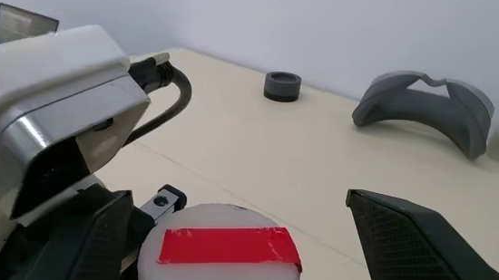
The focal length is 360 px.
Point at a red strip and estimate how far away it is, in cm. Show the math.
Pixel: (256, 245)
Edge pixels: (164, 241), (297, 250)
Size in pixels = √((297 - 164)² + (250 - 241)²) = 133 px
Actual size ≈ 3.7 cm
Distance = focal length · actual size / size in pixels = 360 · 3.7 / 133 = 10.0 cm
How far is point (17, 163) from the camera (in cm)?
8.1
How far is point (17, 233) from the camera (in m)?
0.12
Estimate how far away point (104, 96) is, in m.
0.09
